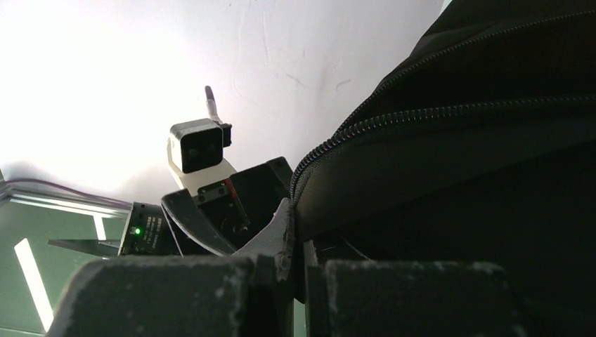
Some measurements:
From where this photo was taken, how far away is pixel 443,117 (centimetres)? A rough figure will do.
Close to 12cm.
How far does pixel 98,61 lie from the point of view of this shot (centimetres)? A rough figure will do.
I'd estimate 61cm.
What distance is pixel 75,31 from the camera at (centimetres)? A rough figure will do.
Depth: 58cm.
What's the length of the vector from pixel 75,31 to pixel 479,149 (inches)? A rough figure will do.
About 29in apart.
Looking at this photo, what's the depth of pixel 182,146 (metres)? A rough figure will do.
Depth: 0.26m.
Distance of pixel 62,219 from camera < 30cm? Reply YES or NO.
NO
